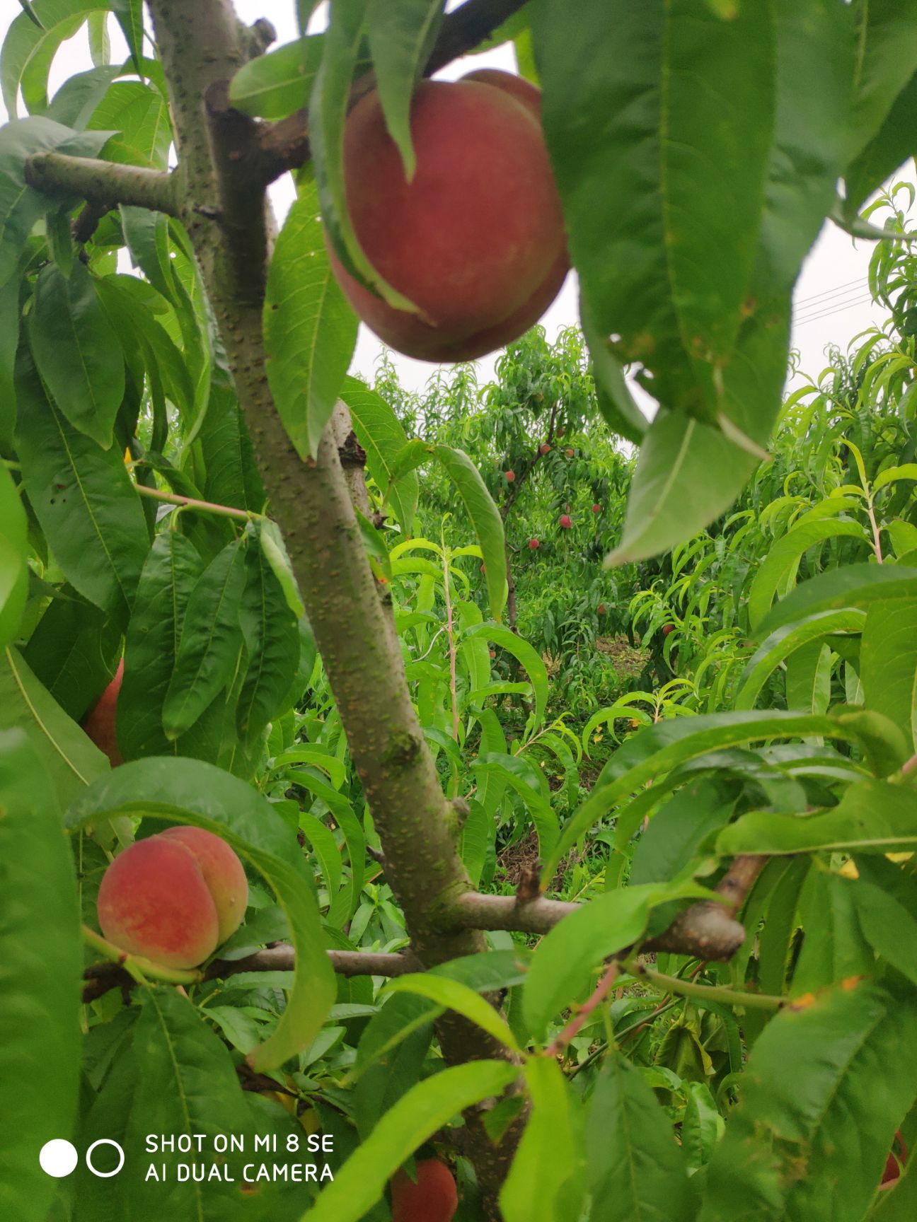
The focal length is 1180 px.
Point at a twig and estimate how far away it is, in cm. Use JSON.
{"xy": [247, 964], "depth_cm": 51.8}
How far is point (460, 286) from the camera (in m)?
0.306
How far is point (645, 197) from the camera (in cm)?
25.3
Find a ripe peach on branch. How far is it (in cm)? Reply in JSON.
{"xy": [456, 216], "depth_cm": 30.2}
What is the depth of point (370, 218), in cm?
30.3
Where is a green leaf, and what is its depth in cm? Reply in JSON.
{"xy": [681, 750], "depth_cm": 38.2}
